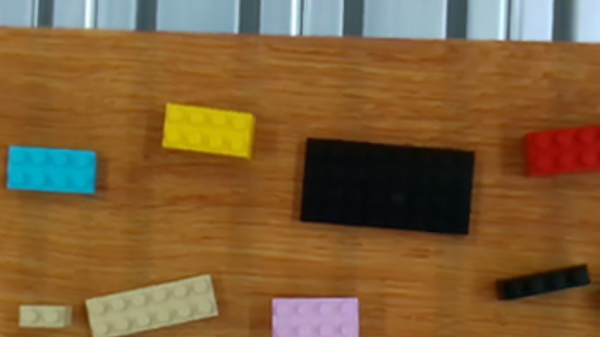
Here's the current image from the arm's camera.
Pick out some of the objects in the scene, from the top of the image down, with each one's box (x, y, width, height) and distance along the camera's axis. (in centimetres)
yellow toy brick: [163, 103, 91, 57], 29.0 cm
thin black toy brick: [301, 139, 173, 97], 29.4 cm
blue toy brick: [7, 146, 89, 48], 29.6 cm
thin black toy brick: [497, 265, 93, 34], 28.7 cm
beige toy brick: [19, 304, 53, 24], 29.5 cm

